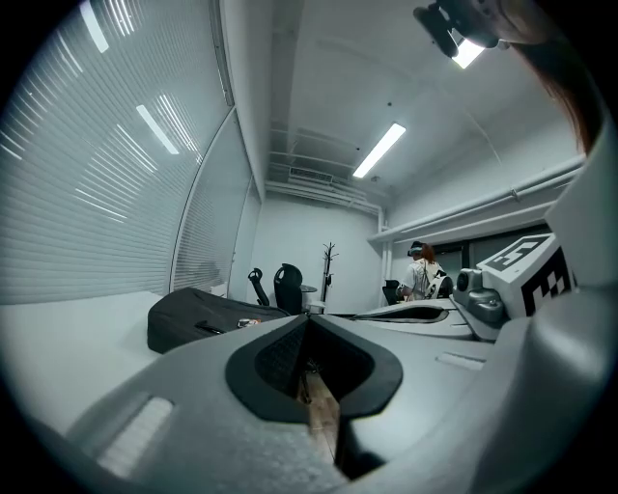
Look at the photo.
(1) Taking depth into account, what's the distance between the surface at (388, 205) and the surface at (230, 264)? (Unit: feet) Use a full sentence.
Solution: The surface at (230, 264) lies at a distance from the surface at (388, 205) of about 12.5 ft.
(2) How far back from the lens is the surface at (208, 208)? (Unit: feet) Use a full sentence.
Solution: The camera is separated from the surface at (208, 208) by 3.5 ft.
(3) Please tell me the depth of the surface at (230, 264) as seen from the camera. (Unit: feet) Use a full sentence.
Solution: Relative to the camera, the surface at (230, 264) sits at a depth of 5.7 ft.
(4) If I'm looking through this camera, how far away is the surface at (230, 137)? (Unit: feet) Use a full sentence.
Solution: In this image, the depth of the surface at (230, 137) is roughly 3.6 ft.
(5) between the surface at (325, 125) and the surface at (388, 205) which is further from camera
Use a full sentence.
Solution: Of the two, the surface at (325, 125) and the surface at (388, 205), the farther is the surface at (388, 205).
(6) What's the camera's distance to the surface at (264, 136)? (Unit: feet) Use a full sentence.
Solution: In camera coordinates, the surface at (264, 136) has a depth of 6.8 ft.
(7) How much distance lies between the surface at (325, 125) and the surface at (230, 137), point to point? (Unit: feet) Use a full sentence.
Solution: The surface at (325, 125) and the surface at (230, 137) are 5.8 ft apart.
